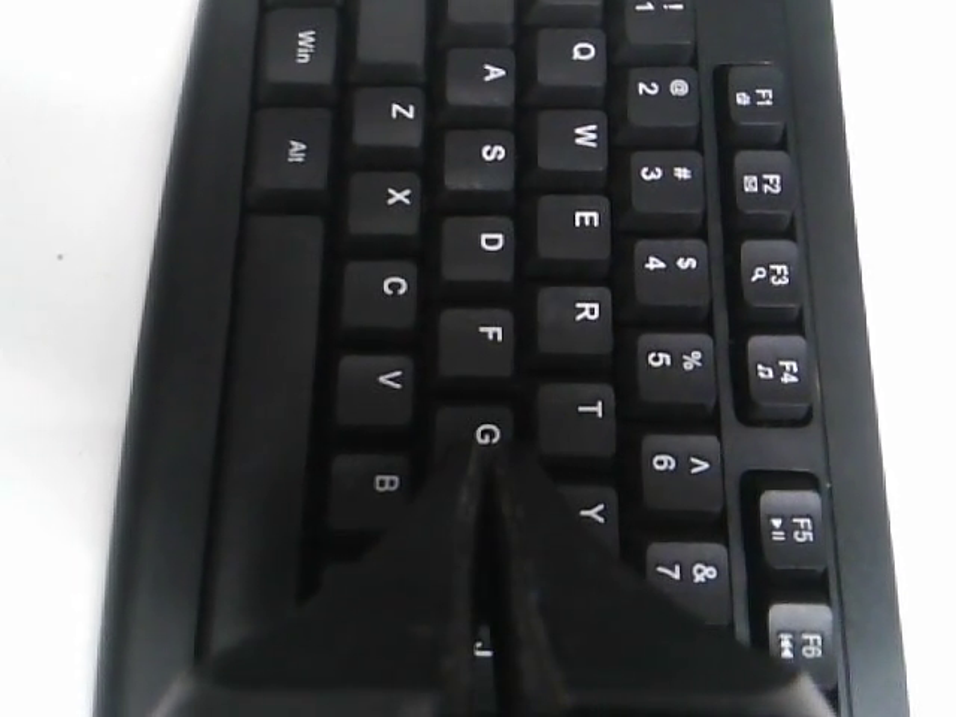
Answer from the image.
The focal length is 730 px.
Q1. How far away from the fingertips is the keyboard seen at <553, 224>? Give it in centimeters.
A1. 6.2 centimetres

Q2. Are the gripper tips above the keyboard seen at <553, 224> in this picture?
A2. no

